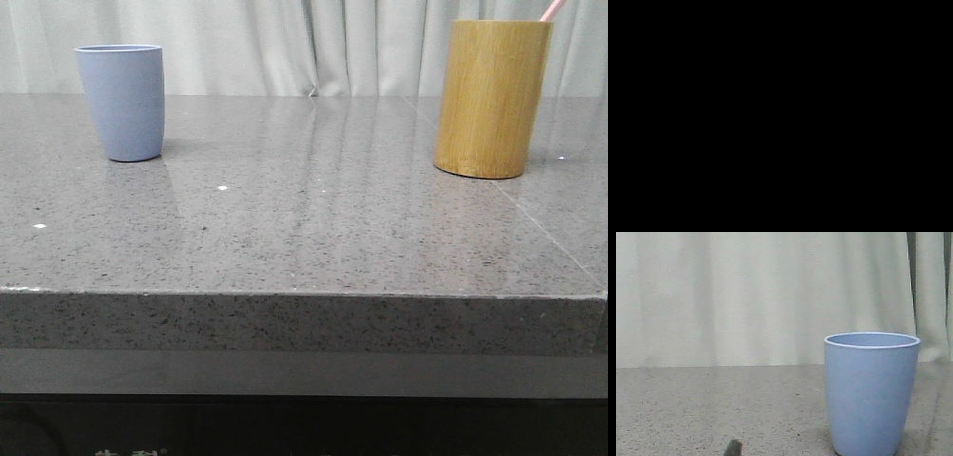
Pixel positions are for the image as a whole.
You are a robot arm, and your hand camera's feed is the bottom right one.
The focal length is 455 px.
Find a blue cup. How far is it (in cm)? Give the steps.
Position in the image: (870, 394)
Edge pixels: (826, 397), (910, 397)
Size in pixels = 910 − 826 = 84 px
True size ≈ 6.9 cm
Distance = focal length × true size / size in pixels = 455 × 6.9 / 84 = 37.4 cm
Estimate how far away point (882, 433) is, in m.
0.390
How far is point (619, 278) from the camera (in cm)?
75.2
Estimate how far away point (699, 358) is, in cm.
80.3
